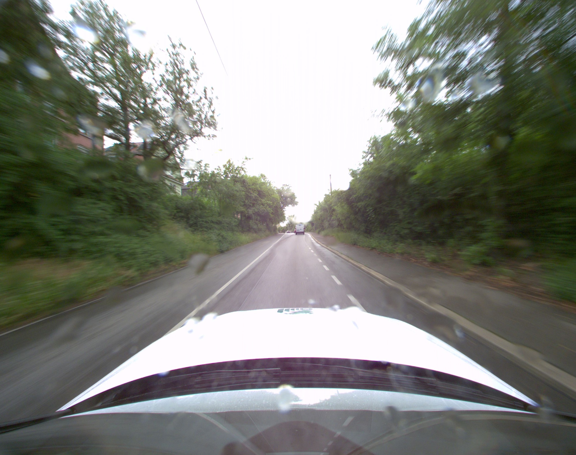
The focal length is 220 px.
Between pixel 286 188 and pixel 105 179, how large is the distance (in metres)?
60.2

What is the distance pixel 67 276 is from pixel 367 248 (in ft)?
40.3

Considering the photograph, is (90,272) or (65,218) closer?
(90,272)

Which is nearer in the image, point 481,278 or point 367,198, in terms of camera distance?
point 481,278

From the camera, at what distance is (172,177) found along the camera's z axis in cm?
1206

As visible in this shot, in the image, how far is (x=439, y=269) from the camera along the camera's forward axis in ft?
20.4

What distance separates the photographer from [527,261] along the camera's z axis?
186 inches

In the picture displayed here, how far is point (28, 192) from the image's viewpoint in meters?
6.24

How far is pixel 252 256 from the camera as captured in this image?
502 inches

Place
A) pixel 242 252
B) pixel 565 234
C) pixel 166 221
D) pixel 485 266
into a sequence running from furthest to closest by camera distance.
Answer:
1. pixel 242 252
2. pixel 166 221
3. pixel 485 266
4. pixel 565 234

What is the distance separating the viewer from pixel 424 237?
30.0 ft

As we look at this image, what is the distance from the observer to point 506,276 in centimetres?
460

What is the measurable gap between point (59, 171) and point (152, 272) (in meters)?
4.22

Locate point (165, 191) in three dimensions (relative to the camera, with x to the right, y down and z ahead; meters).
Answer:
(-6.34, -1.70, 10.75)

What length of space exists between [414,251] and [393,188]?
291 centimetres

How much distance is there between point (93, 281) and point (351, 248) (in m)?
11.9

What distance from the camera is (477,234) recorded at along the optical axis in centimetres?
621

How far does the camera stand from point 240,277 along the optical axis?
693 centimetres

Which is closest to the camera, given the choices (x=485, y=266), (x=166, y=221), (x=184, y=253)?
(x=485, y=266)

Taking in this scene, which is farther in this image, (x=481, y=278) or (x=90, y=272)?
(x=90, y=272)

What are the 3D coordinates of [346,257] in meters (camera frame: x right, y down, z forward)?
(2.53, 1.44, 9.99)

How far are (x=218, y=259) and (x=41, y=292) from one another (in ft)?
25.5

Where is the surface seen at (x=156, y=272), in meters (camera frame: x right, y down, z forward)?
(-5.29, 1.80, 8.42)
